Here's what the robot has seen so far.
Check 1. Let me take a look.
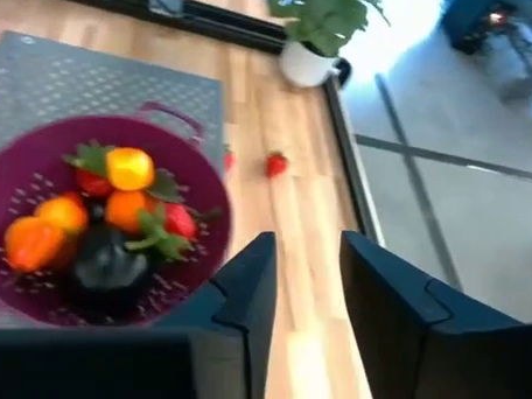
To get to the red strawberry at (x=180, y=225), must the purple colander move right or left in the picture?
right
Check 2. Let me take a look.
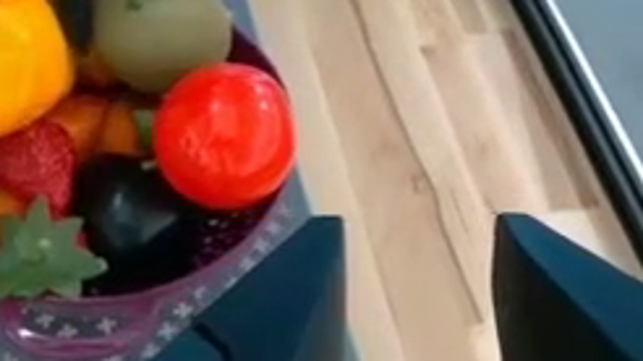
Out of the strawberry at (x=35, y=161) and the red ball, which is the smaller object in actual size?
strawberry
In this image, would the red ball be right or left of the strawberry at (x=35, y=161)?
right
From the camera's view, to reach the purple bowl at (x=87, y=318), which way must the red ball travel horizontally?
left
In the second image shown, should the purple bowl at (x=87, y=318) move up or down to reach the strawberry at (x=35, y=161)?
up
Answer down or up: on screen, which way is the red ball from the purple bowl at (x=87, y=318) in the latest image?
up
